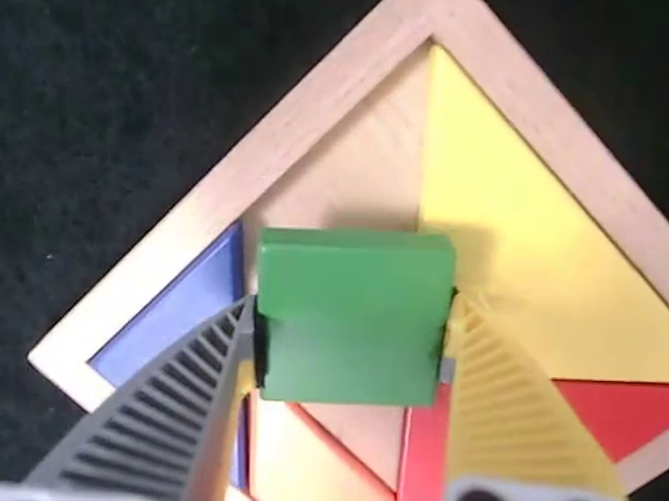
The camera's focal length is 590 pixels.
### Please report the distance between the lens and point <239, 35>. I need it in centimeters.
11 cm

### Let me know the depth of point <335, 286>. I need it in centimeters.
11 cm

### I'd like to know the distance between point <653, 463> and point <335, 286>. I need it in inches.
4 in

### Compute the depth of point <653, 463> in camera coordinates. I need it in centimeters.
14 cm

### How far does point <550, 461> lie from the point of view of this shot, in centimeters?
8 cm

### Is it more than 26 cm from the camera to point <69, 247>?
No

